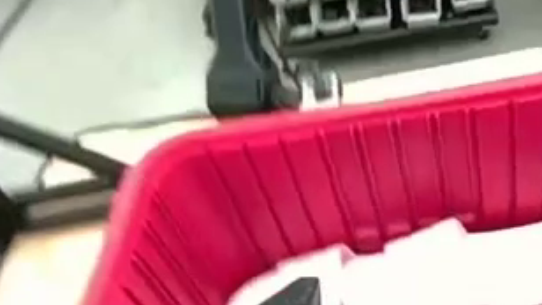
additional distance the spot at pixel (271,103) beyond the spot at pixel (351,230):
110 mm.
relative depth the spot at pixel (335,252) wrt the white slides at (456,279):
85 mm.
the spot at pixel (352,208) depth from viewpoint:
519 mm.
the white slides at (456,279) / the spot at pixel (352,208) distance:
115 mm.
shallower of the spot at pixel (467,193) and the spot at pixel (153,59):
The spot at pixel (467,193).
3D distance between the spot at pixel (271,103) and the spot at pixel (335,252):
190 mm.
